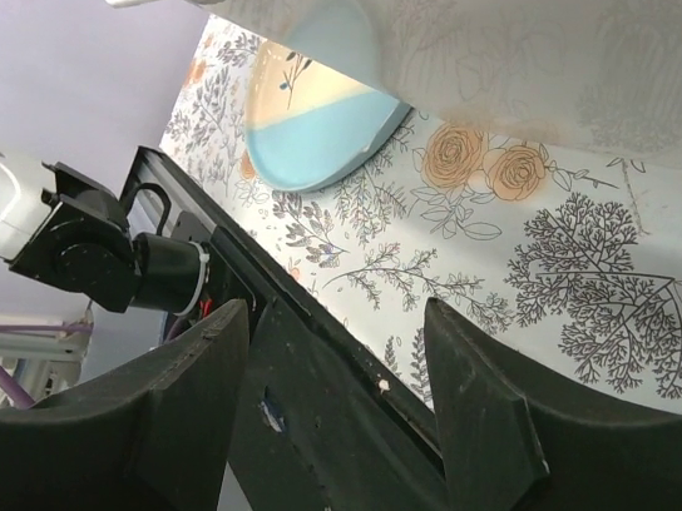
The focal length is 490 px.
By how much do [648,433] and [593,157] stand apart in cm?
18.1

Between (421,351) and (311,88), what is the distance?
227mm

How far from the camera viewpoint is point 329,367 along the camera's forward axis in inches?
11.61

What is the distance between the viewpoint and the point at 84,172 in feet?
2.087

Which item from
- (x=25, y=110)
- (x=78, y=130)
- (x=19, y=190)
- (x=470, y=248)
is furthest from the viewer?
(x=78, y=130)

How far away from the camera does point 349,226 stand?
30.4cm

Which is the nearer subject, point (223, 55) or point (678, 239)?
point (678, 239)

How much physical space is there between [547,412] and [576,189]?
0.157 m

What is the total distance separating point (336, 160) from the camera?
329mm

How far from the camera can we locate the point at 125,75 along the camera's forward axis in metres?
0.610

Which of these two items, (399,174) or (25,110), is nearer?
(399,174)

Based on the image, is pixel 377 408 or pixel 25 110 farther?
pixel 25 110

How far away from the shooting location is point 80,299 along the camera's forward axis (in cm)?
70.1

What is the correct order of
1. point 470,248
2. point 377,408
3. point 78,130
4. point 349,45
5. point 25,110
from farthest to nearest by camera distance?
point 78,130 → point 25,110 → point 377,408 → point 470,248 → point 349,45

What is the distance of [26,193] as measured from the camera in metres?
0.315

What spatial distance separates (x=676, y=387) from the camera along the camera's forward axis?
0.160 metres

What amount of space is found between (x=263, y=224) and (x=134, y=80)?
367 mm

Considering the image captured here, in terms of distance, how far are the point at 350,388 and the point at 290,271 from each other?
100 mm

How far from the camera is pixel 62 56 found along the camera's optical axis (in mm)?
567

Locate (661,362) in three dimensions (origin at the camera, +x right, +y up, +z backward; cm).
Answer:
(10.8, -3.6, -16.5)

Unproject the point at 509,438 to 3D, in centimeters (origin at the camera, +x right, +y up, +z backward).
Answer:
(2.5, -2.8, -7.4)

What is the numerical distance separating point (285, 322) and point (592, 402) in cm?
27.6

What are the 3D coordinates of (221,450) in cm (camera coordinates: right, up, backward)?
(-2.8, -4.6, -11.6)
